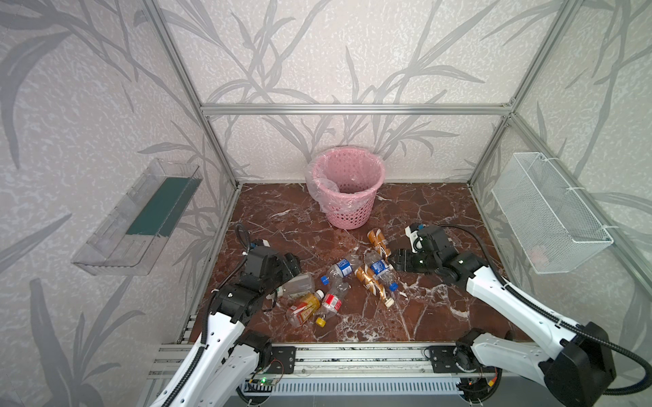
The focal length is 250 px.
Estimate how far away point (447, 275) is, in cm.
57.6
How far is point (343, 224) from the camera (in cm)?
101.9
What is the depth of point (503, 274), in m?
0.934
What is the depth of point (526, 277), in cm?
92.9
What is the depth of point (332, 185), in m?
0.889
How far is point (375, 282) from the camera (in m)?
0.859
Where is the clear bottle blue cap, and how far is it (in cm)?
(343, 268), 89.1 cm
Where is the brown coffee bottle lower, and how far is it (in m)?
(363, 272), 0.873 m
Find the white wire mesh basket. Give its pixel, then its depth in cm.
(543, 228), 81.7 cm
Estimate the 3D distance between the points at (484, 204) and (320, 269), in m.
0.849
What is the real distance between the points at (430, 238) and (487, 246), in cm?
54.3
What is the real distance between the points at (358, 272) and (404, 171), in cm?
60.7
